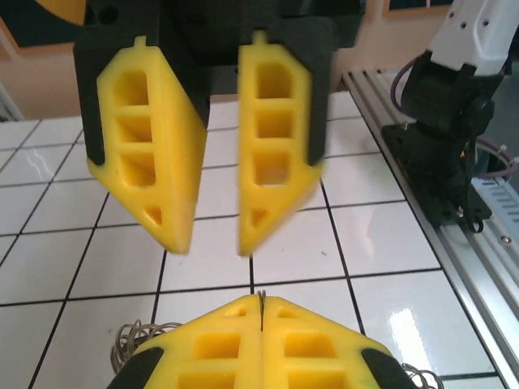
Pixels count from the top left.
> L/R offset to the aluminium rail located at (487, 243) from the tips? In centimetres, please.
24.8 cm to the right
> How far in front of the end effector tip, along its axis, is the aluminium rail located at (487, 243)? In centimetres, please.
22.2 cm
